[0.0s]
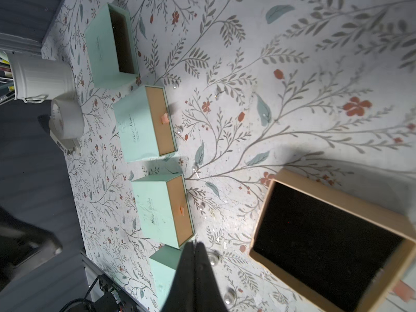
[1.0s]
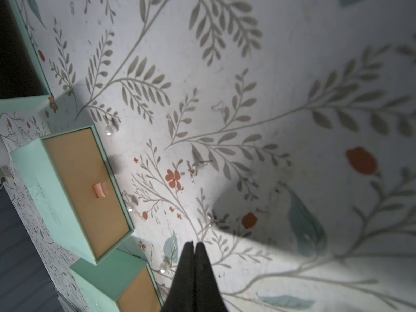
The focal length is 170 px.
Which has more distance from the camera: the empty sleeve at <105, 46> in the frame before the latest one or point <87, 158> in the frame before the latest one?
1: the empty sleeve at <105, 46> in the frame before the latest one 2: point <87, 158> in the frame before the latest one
2
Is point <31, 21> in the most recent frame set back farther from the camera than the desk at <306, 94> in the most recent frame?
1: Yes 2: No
1
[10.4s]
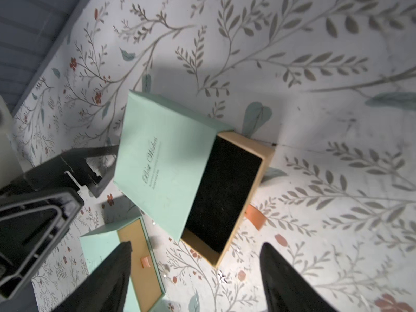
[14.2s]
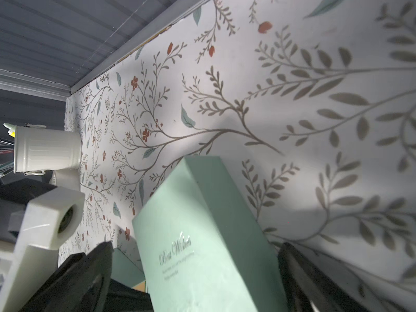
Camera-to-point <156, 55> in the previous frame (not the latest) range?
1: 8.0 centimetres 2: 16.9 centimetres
2
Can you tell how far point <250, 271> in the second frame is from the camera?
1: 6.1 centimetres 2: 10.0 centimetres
2
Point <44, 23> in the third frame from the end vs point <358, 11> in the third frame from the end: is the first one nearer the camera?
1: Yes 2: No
2
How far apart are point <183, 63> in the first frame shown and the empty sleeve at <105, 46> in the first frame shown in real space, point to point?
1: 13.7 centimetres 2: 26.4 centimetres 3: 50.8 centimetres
1
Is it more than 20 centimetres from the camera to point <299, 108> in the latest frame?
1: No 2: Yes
1
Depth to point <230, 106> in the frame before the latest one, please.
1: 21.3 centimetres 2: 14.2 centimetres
2
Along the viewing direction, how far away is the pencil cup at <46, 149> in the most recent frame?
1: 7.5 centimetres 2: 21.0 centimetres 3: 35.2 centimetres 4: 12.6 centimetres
3
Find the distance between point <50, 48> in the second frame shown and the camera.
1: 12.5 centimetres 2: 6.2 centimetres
1
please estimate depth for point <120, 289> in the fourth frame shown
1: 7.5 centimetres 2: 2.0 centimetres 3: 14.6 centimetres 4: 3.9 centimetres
3
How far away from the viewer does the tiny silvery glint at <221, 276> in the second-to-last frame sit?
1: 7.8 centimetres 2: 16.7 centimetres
2
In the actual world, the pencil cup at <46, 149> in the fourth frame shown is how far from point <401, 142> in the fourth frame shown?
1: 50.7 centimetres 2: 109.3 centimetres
1
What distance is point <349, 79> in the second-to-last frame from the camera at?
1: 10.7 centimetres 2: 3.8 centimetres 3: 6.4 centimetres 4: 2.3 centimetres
1
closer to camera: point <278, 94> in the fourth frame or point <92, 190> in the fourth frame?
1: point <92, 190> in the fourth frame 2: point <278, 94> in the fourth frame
2
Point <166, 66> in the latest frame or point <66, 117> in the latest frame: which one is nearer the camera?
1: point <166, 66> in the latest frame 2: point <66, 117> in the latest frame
1
